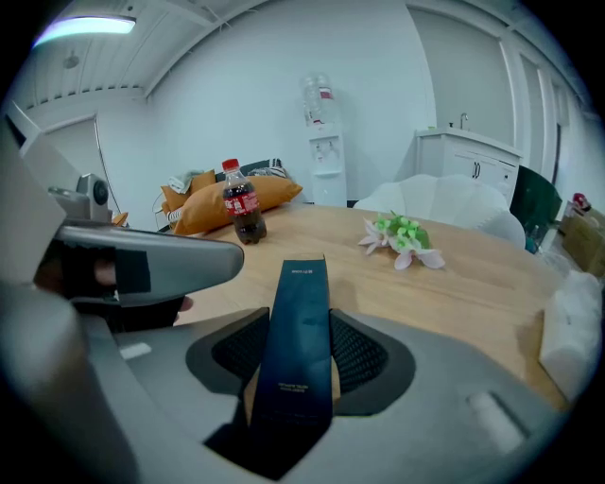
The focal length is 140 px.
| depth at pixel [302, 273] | 0.118 meters |
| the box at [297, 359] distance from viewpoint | 0.073 meters |
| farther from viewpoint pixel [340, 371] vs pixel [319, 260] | Pixel [319, 260] |
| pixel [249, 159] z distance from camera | 1.521 meters |
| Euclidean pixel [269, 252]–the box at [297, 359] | 0.184 meters |
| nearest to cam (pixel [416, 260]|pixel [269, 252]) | Pixel [416, 260] |
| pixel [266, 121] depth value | 1.238 meters |
